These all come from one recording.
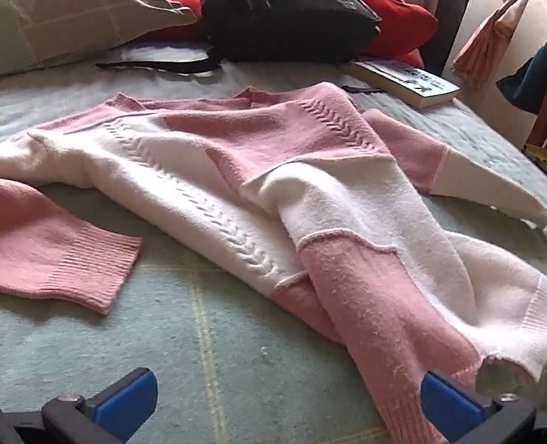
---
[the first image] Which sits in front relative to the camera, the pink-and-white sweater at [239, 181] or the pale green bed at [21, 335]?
The pale green bed.

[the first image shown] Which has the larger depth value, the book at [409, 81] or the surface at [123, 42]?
The book at [409, 81].

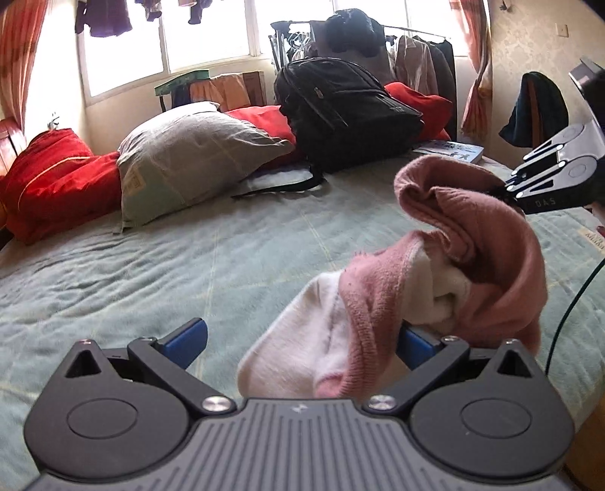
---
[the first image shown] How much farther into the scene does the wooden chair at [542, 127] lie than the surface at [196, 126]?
29.2 inches.

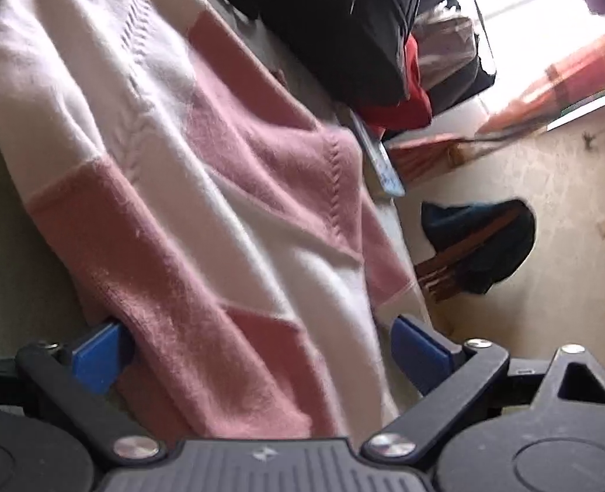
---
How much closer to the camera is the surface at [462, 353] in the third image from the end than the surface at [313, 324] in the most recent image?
3.1 inches.

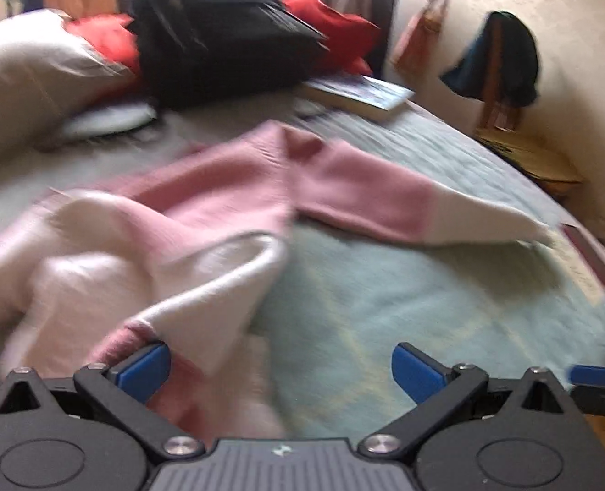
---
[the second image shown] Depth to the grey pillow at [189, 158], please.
23.9 inches.

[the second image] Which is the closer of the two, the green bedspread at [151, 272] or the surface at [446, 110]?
The green bedspread at [151, 272].

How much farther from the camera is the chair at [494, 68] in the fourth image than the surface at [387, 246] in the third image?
18.7 inches.

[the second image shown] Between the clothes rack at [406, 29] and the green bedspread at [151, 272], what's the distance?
92.1 inches.

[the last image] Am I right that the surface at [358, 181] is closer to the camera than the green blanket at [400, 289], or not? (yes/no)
No.

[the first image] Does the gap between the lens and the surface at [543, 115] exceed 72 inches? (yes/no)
No.

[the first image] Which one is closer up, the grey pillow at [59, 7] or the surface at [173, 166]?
The surface at [173, 166].

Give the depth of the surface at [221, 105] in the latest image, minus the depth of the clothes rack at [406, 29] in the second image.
-38.2 inches.

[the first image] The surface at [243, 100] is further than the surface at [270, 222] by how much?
8.9 inches.

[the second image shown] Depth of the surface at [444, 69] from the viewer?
59.9 inches.

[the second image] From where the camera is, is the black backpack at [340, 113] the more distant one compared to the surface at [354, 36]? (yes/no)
No.

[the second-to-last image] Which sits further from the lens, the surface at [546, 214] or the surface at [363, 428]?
The surface at [546, 214].

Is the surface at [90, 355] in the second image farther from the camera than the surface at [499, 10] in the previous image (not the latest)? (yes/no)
No.

